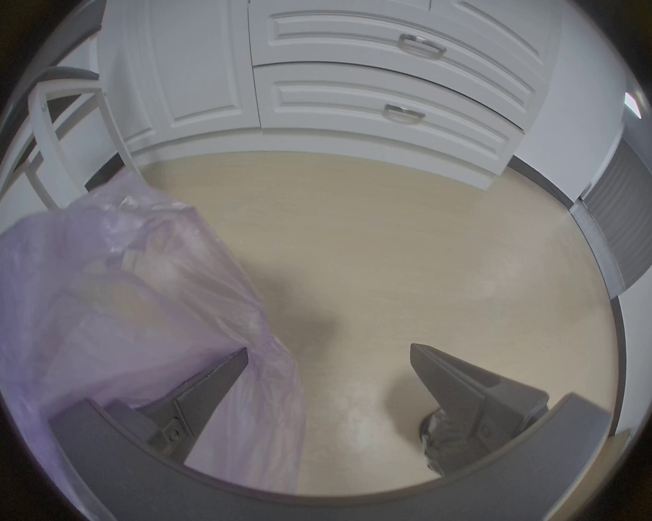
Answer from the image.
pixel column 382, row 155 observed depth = 0.480 m
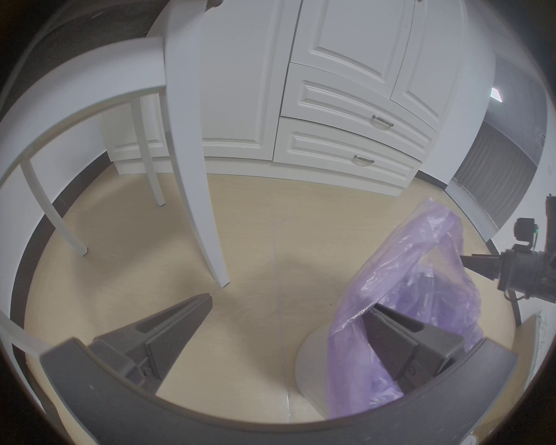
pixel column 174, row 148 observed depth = 0.094 m
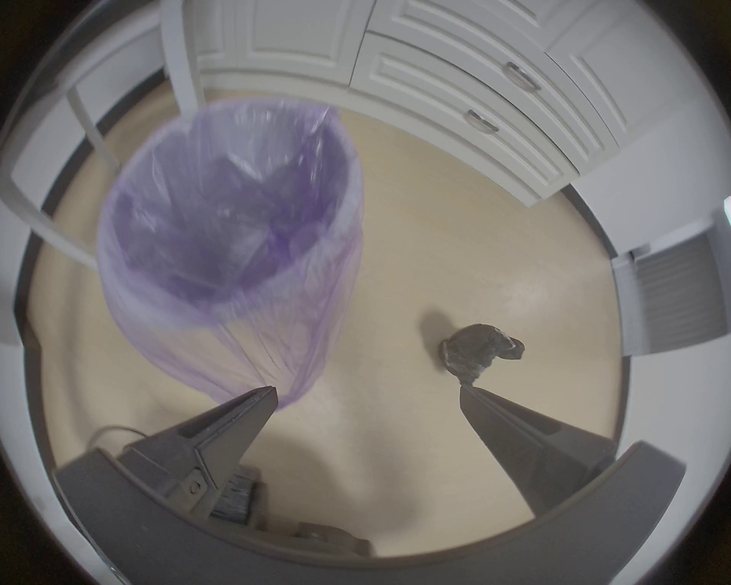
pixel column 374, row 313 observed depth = 0.371 m
